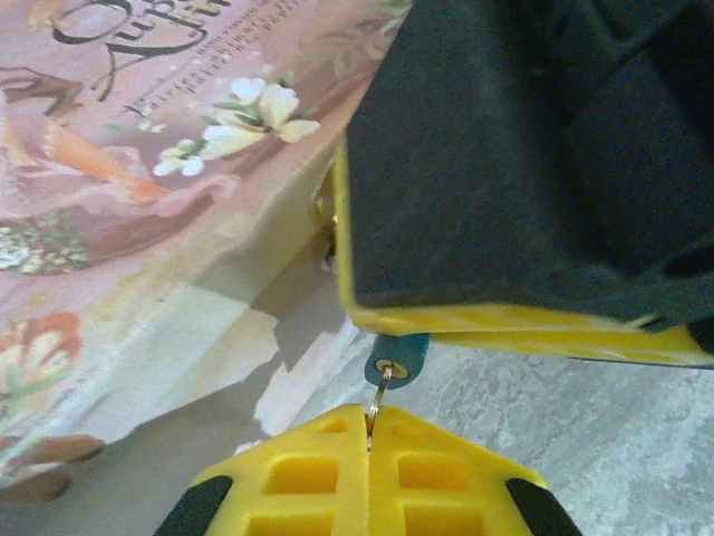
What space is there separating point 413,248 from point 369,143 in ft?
0.076

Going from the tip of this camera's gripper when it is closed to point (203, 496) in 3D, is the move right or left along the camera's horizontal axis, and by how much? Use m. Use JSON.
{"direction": "left", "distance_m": 0.023}

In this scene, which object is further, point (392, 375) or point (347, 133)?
point (392, 375)

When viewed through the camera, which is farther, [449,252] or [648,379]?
[648,379]

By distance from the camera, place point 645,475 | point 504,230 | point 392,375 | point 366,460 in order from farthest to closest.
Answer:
point 645,475 > point 392,375 > point 366,460 > point 504,230

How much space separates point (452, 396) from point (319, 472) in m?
0.080

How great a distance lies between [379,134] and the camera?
0.067 m

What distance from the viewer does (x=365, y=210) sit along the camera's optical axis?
66mm

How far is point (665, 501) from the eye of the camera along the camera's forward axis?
119mm

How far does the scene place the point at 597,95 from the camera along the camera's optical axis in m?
0.043

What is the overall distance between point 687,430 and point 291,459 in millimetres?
123

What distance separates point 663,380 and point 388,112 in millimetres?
129

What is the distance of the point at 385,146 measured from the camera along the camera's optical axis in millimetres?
65

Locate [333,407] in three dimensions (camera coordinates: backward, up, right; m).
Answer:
(-0.146, -0.046, -0.010)

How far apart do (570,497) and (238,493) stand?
0.104 metres

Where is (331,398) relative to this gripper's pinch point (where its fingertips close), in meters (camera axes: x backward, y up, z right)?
(-0.055, -0.009, -0.012)

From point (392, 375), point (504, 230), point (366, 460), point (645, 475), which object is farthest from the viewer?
point (645, 475)

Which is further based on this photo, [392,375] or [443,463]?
[392,375]

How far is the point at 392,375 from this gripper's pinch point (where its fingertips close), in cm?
1.3

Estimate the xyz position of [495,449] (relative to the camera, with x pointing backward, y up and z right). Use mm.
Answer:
(-132, -55, 41)

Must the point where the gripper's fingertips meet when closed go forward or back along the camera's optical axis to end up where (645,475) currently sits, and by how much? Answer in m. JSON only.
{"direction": "forward", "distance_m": 0.030}

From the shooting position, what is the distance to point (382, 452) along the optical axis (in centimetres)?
7.0

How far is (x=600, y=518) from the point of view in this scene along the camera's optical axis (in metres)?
0.119

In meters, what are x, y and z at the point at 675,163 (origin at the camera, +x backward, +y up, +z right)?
(-0.036, 0.009, 0.026)

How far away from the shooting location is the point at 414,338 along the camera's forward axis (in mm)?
86

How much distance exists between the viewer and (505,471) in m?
0.065

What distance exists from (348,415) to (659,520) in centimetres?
9.8
